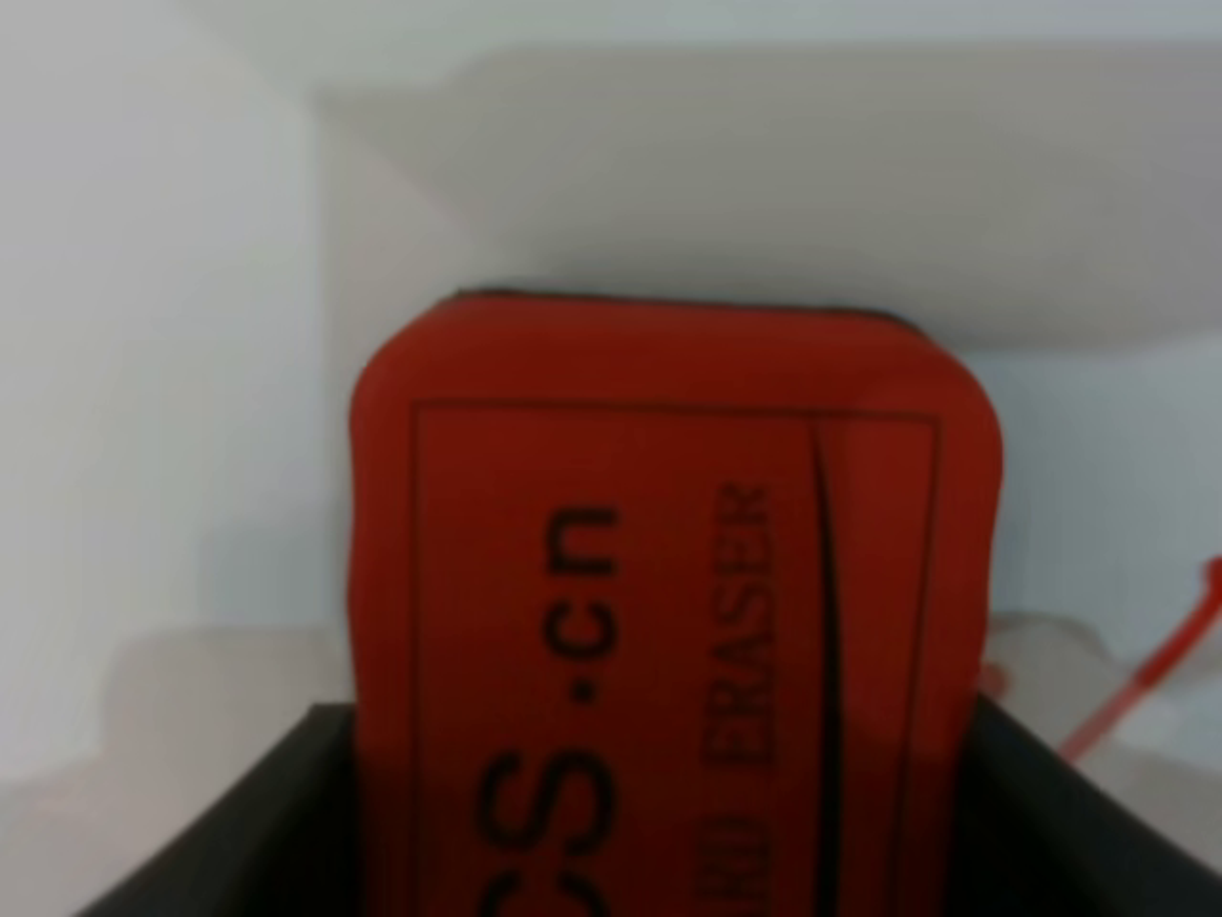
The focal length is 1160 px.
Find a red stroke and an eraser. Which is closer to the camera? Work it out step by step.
Red stroke: at (1146, 679), depth ≈ 15.3 cm
Eraser: at (671, 612), depth ≈ 11.3 cm
Depths: 11.3 < 15.3
Closer to the camera: eraser
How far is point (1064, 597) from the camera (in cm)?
15.0
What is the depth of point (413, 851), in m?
0.117
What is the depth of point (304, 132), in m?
0.131
